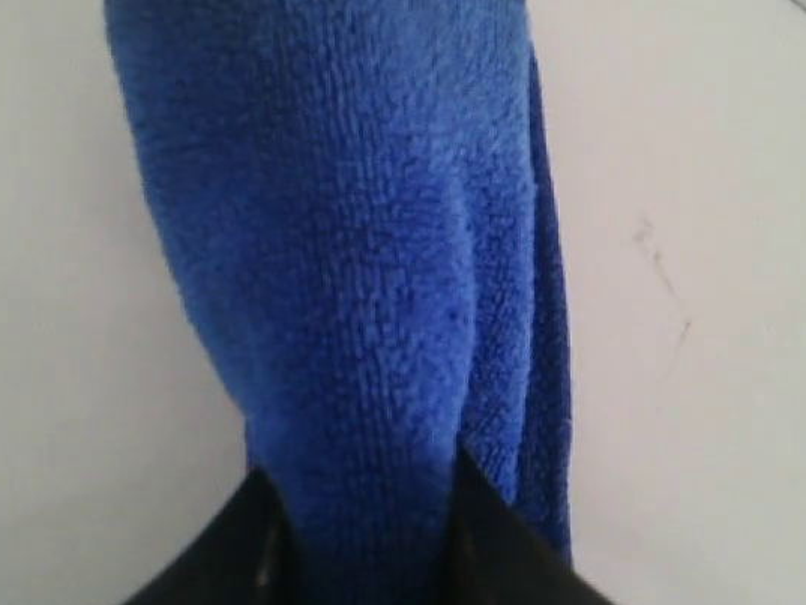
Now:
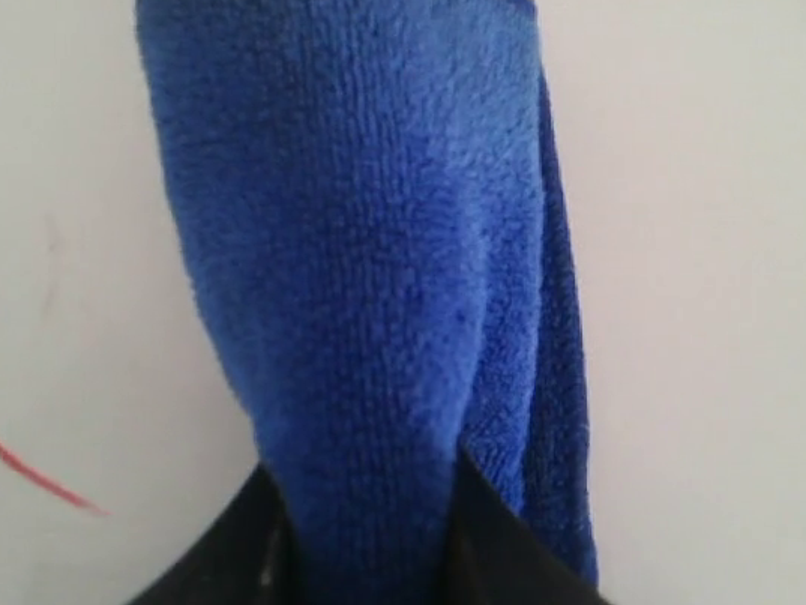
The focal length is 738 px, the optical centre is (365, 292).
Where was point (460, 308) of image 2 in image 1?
moved
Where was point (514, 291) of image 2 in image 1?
moved
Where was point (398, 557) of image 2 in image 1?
moved
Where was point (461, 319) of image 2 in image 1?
moved
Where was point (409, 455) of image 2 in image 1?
moved
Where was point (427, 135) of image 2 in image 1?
moved
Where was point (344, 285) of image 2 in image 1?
moved
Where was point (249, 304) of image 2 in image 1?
moved
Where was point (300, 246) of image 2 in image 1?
moved
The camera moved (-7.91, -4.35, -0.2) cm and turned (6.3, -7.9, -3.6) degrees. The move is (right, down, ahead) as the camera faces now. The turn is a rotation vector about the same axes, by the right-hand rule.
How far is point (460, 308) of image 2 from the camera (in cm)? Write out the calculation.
In image 1: it moved, so can't triangulate
Estimated depth ≈ 9.4 cm
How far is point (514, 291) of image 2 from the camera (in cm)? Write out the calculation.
In image 1: it moved, so can't triangulate
Estimated depth ≈ 12.4 cm
